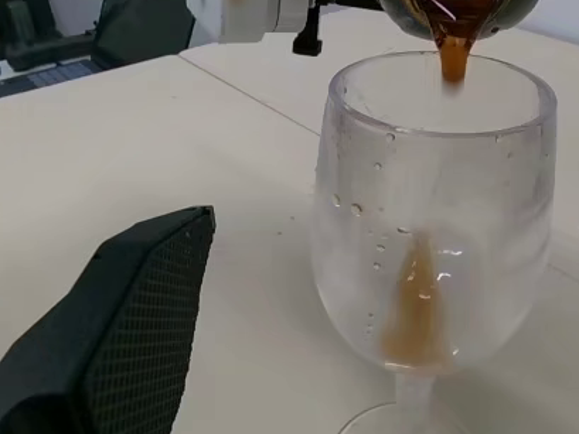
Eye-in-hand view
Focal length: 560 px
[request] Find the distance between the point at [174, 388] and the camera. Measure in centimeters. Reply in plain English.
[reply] The camera sees the point at [174, 388] at a depth of 8.5 cm.
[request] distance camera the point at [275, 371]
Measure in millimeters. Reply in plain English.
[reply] The distance between the lens and the point at [275, 371] is 283 mm.
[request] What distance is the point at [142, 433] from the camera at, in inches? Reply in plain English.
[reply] The z-distance from the camera to the point at [142, 433] is 2.9 in.
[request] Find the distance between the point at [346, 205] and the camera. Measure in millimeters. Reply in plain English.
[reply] The point at [346, 205] sits 145 mm from the camera.
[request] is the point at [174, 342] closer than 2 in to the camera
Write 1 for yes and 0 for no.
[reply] 0
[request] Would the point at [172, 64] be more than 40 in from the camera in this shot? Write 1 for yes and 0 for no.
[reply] 0
